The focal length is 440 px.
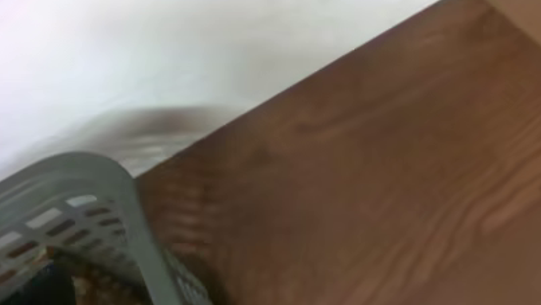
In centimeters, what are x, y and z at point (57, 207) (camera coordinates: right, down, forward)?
(-18.4, 4.8, 40.8)

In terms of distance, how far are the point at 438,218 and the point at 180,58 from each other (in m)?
0.39

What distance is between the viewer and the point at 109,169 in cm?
36.9

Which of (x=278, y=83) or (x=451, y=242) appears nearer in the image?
(x=451, y=242)

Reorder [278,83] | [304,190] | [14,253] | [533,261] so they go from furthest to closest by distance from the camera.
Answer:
[278,83], [304,190], [533,261], [14,253]

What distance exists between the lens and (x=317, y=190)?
61.3 cm

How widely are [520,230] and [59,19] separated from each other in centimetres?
57.7

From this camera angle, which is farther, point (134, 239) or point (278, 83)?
point (278, 83)

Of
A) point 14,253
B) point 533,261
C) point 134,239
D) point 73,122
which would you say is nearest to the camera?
point 134,239

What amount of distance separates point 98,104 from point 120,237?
0.614ft

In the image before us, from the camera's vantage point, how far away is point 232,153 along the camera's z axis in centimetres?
67.5

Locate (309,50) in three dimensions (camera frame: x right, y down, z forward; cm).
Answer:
(6.1, -15.7, 66.2)

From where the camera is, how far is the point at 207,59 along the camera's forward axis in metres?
0.59

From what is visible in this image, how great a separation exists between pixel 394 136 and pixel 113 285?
403mm

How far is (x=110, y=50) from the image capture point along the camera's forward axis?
1.690 feet

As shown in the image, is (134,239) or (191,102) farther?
(191,102)

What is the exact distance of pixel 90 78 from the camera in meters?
0.53

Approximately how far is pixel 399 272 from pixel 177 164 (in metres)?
0.36

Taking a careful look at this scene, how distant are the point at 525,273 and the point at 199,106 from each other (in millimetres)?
487

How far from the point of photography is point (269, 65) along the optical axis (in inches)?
25.45

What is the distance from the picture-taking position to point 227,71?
0.62 meters

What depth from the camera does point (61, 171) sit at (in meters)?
0.38

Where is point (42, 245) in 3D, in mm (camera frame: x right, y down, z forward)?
(-208, 85, 433)
